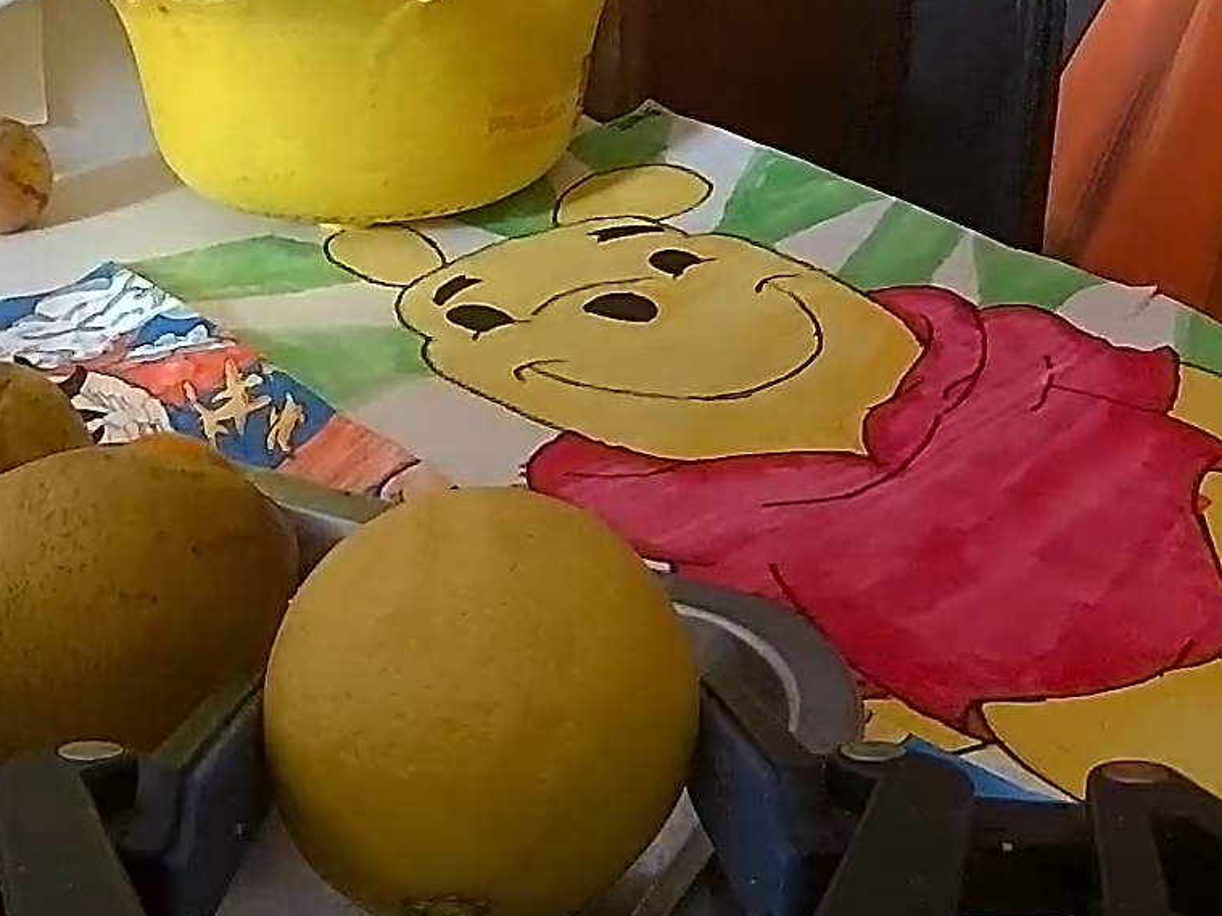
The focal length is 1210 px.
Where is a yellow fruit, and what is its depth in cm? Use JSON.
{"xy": [482, 691], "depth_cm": 11.6}
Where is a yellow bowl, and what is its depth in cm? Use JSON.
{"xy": [293, 95], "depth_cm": 38.2}
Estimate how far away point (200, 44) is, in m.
0.377
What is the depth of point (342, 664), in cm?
12.1
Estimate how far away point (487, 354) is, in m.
0.342
